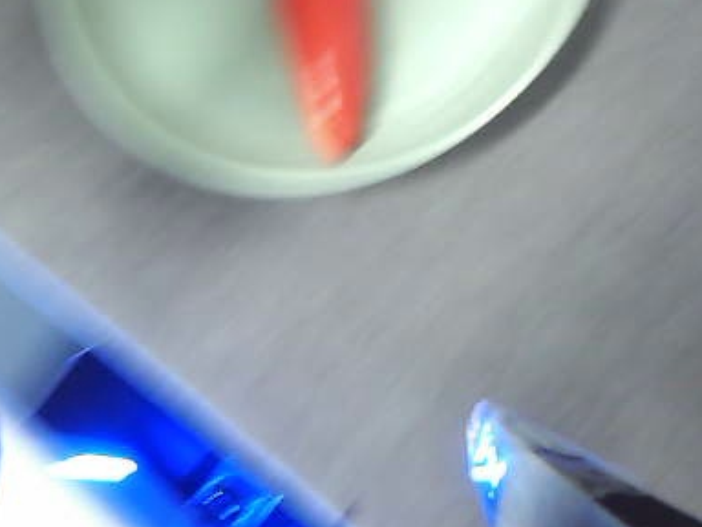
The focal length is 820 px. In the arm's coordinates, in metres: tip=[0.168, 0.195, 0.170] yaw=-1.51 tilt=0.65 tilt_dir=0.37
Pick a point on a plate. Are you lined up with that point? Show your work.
Plate: at (463, 35)
Going straight down, the gripper lands at: (338, 451)
Error right in the picture: about 0.049 m
Error up in the picture: about 0.147 m
Picture right, in the arm's axes = (cos(yaw), sin(yaw)) = (cos(-1.51), sin(-1.51)) = (0.061, -0.998)
Picture up, in the arm's axes = (-sin(yaw), cos(yaw)) = (0.998, 0.061)
Move = error right * picture right + error up * picture up = 0.049 * (0.061, -0.998) + 0.147 * (0.998, 0.061) = (0.150, -0.040) m
Goal = tip + move = (0.168, 0.195) + (0.150, -0.040) = (0.318, 0.155) m
Distance to move = sqrt(0.150^2 + (-0.040)^2) = 0.155 m
Lined up (within 0.02 m)? 0.155 >= 0.02, so no
